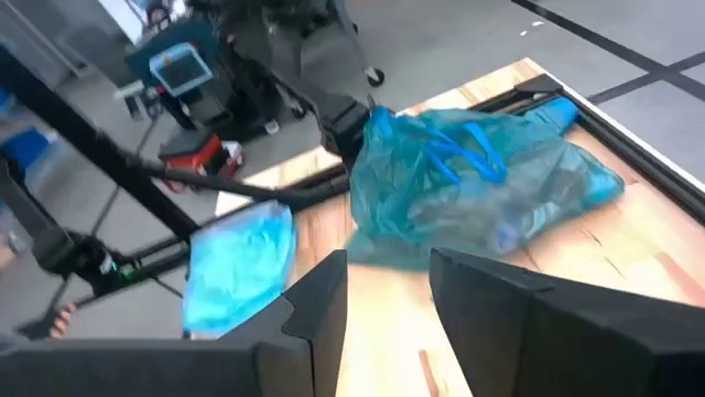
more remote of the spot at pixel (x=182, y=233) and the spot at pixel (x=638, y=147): the spot at pixel (x=182, y=233)
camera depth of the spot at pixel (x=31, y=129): 361.7 centimeters
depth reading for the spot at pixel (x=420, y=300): 48.3 centimeters
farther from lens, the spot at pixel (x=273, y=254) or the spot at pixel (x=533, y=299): the spot at pixel (x=273, y=254)
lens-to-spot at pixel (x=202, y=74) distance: 225.1 centimeters
